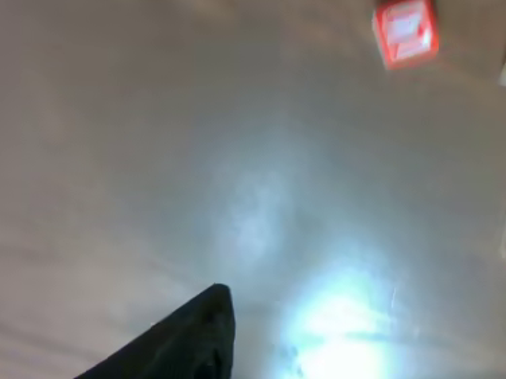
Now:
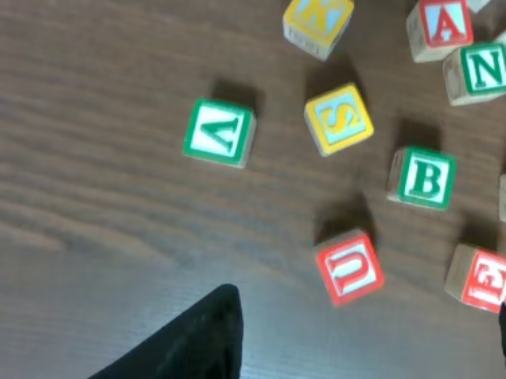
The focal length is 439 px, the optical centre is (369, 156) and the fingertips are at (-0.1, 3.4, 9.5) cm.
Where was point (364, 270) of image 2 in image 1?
[419, 35]
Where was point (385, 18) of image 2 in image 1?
out of view
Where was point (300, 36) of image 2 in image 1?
out of view
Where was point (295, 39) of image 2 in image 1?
out of view
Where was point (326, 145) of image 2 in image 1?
out of view
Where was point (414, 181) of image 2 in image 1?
out of view
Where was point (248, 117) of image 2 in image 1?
out of view
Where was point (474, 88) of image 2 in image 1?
out of view
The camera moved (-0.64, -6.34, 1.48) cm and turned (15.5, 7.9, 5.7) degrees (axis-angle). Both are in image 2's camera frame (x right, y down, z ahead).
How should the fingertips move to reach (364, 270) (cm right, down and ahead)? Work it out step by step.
In image 1: (419, 35)
Lens distortion: small
Corrected for the turn = (419, 35) rotated by (-15.5, -7.9, -5.7) degrees = (351, 156)
Disparity in y = 156 - 270 = -114 px
Pixels from centre = 156 - 156 = 0 px
Depth = (focal length * move down - pixels from centre * move ahead) / disparity = (439 * (-6.34) - 0 * 1.48) / (-114) = (-2783.26 - 0) / (-114) = -2783.26 / (-114) = 24.4 cm
Right of the camera = (x - centre x) * depth / focal length = (364 - 369) * 24.4 / 439 = -0.3 cm
Down from the camera = (y - centre y) * depth / focal length = (270 - 156) * 24.4 / 439 = 6.3 cm
From the fingertips = (right, down, depth) - fingertips = (-0.3, 6.3, 24.4) - (-0.1, 3.4, 9.5) = (-0.2, 2.9, 14.9) cm
Is that point where the fingertips would close? no
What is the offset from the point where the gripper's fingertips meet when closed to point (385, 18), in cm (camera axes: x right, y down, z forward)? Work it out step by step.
In image 1: out of view, so can't triangulate
Depth by eye: about 27.9 cm
Right of the camera = (x - centre x) * depth / focal length = (385 - 369) * 27.9 / 439 = 1.0 cm
Down from the camera = (y - centre y) * depth / focal length = (18 - 156) * 27.9 / 439 = -8.8 cm
From the fingertips = (right, down, depth) - fingertips = (1.0, -8.8, 27.9) - (-0.1, 3.4, 9.5) = (1.1, -12.2, 18.4) cm
Is that point where the fingertips would close? no
